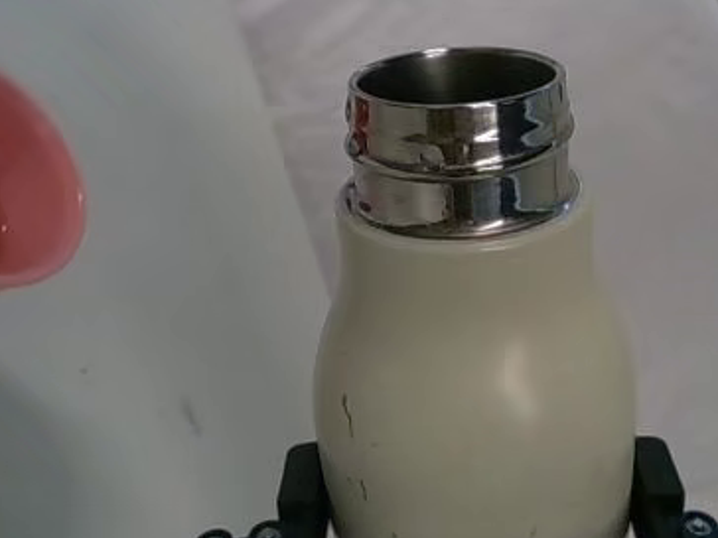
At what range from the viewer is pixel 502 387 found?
13.8 cm

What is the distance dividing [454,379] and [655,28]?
45.1 centimetres

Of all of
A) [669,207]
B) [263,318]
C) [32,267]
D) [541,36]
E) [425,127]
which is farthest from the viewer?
[541,36]

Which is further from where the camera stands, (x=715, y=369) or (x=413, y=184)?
(x=715, y=369)

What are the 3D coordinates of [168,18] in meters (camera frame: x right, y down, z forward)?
(-0.121, -0.161, 0.501)

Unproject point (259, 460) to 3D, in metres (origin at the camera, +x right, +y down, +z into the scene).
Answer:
(-0.048, 0.093, 0.396)

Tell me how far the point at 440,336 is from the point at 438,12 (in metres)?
0.496

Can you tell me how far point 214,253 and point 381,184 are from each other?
0.313m

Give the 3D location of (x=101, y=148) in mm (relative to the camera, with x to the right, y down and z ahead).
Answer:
(-127, -60, 396)

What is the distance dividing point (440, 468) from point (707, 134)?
0.422 m

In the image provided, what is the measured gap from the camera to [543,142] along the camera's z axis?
0.129 metres

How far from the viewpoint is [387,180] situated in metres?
0.134

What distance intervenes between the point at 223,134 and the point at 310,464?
35.7cm

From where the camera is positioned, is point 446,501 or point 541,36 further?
point 541,36

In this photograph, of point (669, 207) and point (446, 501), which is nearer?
point (446, 501)

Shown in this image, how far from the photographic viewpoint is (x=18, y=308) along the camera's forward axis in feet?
1.039

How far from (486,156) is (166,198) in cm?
32.1

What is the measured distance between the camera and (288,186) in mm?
540

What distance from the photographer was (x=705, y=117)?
1.595 feet

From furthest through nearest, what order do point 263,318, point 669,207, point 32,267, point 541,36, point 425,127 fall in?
1. point 541,36
2. point 669,207
3. point 263,318
4. point 32,267
5. point 425,127

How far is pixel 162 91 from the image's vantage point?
1.511ft

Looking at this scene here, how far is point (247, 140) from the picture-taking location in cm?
51.9

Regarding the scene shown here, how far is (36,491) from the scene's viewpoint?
0.291 metres
